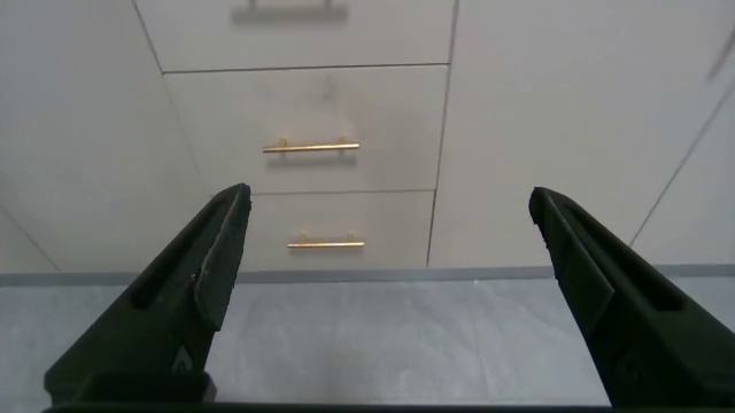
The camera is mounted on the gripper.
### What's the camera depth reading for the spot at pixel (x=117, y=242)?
73.1 centimetres.

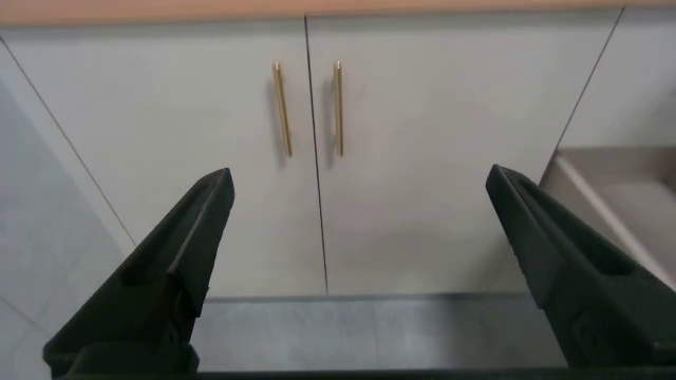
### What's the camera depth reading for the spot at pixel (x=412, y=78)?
45.6 centimetres.

